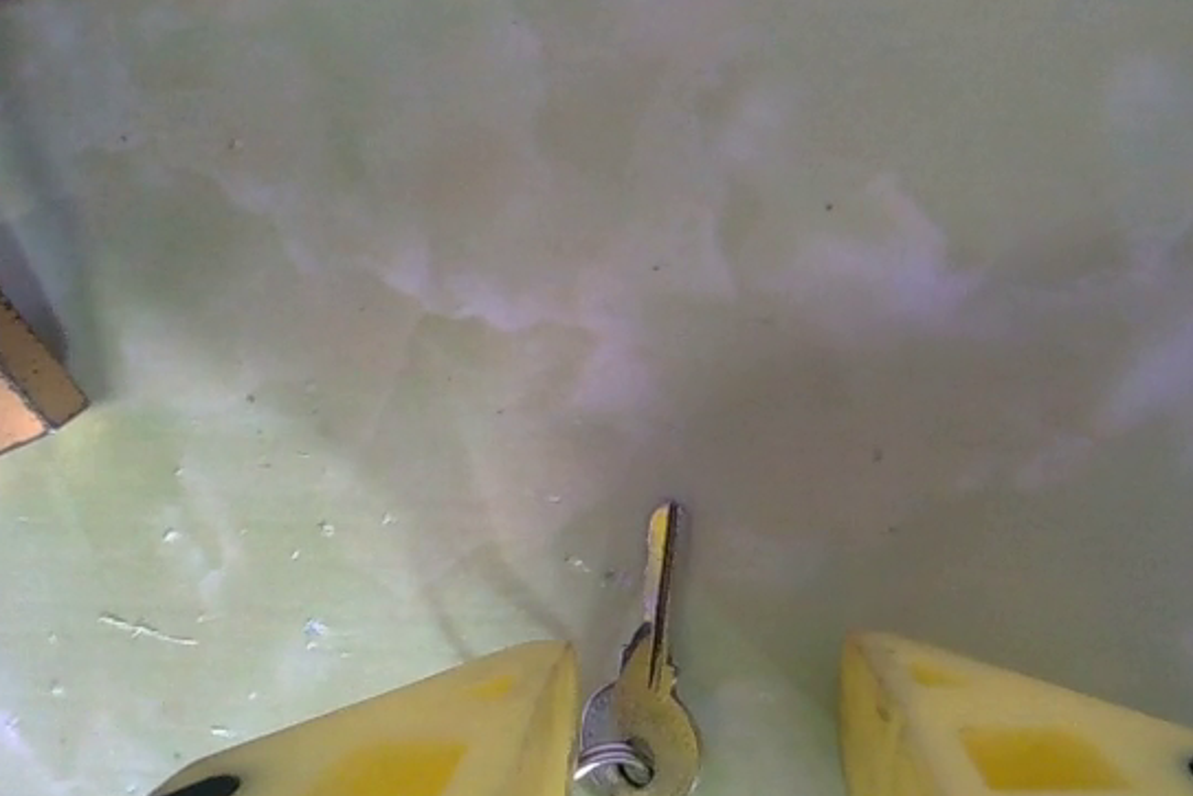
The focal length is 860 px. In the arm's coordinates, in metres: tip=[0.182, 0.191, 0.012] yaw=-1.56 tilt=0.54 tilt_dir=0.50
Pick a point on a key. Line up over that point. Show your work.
Key: at (655, 658)
Going straight down, the gripper lands at: (719, 665)
Error right in the picture: about -0.007 m
Error up in the picture: about 0.001 m
Picture right, in the arm's axes = (cos(yaw), sin(yaw)) = (cos(-1.56), sin(-1.56)) = (0.011, -1.000)
Picture up, in the arm's axes = (-sin(yaw), cos(yaw)) = (1.000, 0.011)
Move = error right * picture right + error up * picture up = -0.007 * (0.011, -1.000) + 0.001 * (1.000, 0.011) = (0.001, 0.007) m
Target = tip + move = (0.182, 0.191) + (0.001, 0.007) = (0.183, 0.198) m
Distance to move = sqrt(0.001^2 + 0.007^2) = 0.007 m
Lined up to begin with (within 0.02 m)? 0.007 < 0.02, so yes
